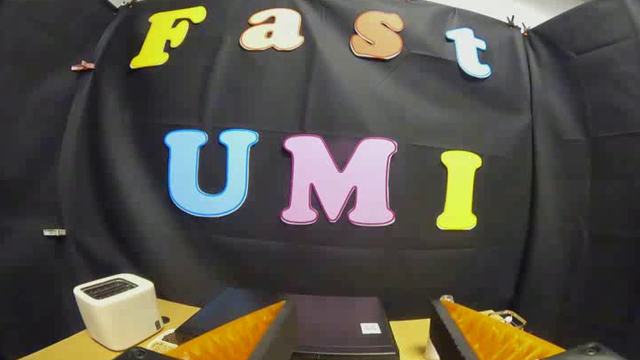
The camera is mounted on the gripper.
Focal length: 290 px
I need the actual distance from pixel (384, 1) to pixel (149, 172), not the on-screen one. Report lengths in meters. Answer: 1.203 meters
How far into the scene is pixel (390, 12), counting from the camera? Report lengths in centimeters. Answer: 101.7 centimeters
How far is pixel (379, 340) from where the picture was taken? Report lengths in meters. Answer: 0.357 meters
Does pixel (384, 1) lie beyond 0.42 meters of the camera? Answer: yes
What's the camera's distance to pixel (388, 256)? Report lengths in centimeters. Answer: 91.7 centimeters
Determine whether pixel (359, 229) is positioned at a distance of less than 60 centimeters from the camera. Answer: no
